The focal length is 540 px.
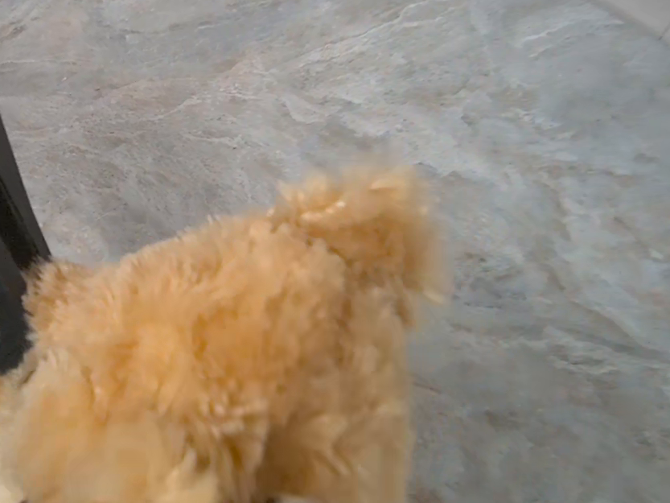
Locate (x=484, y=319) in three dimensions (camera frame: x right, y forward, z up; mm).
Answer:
(80, 376, -38)

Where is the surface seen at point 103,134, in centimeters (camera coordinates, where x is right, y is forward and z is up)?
(-18.5, 40.5, 8.8)

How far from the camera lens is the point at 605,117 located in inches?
19.55

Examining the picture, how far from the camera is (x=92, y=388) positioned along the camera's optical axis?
0.278 feet

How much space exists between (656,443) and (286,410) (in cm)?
31.4

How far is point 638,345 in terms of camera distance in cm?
38.7

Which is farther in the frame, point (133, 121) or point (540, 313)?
point (133, 121)

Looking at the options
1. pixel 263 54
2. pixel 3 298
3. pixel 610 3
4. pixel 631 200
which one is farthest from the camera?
pixel 610 3

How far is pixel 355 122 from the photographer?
45.5 centimetres

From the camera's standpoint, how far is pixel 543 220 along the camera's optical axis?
0.429 m

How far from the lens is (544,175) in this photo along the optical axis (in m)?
0.452

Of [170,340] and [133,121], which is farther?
[133,121]

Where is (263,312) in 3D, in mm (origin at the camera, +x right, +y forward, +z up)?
(-13, 95, -10)

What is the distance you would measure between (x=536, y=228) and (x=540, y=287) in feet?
0.141

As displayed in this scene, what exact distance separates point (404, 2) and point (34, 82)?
1.173ft

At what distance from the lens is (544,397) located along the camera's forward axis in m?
0.356

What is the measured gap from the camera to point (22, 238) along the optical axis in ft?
0.424

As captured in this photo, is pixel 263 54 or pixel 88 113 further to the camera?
pixel 263 54

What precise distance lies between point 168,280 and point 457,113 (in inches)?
16.21

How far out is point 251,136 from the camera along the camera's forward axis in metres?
0.431

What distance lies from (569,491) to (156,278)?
29.1 cm

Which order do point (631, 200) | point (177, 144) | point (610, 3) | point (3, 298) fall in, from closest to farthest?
point (3, 298), point (177, 144), point (631, 200), point (610, 3)

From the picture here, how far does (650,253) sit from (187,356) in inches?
15.63
